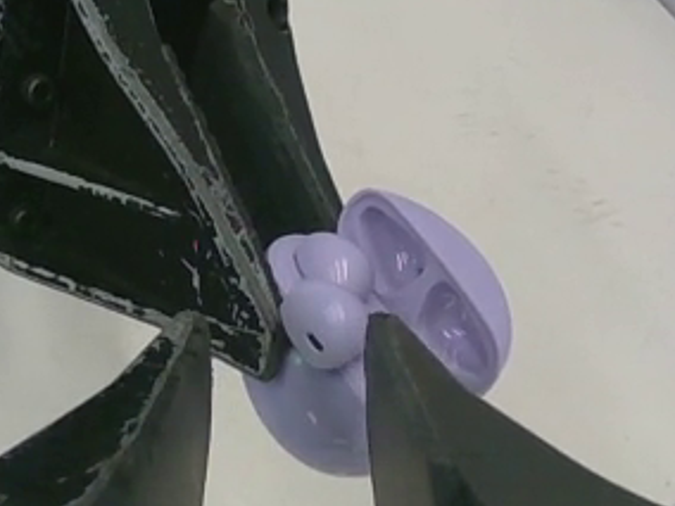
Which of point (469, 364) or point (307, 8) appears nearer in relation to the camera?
point (469, 364)

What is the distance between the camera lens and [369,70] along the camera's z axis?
26.59 inches

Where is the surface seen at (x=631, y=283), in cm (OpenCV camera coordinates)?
(18.4, 1.9, 59.0)

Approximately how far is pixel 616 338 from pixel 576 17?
36.8 centimetres

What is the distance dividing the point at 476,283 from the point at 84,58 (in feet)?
0.31

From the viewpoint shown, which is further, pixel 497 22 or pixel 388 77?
pixel 497 22

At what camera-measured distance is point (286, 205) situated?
0.20 m

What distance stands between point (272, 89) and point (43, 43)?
0.05m

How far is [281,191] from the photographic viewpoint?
0.666 feet

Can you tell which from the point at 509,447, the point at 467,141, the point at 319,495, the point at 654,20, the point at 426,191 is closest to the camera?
the point at 509,447

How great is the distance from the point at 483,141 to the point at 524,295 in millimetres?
141

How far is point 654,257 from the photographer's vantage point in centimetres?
61.5

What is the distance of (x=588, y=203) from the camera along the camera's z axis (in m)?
0.64

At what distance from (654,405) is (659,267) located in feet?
0.38

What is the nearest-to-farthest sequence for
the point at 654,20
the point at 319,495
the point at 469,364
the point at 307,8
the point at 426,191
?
the point at 469,364 < the point at 319,495 < the point at 426,191 < the point at 307,8 < the point at 654,20

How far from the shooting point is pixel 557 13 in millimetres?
811

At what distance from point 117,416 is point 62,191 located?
112mm

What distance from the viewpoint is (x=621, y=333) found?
0.56m

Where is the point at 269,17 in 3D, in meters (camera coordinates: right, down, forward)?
(-0.016, -0.055, 0.216)

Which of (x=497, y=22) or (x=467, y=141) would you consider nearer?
(x=467, y=141)

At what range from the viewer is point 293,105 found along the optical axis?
0.686ft

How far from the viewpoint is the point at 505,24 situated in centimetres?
77.1

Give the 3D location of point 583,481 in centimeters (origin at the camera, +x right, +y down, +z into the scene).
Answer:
(2.2, 2.0, 8.4)
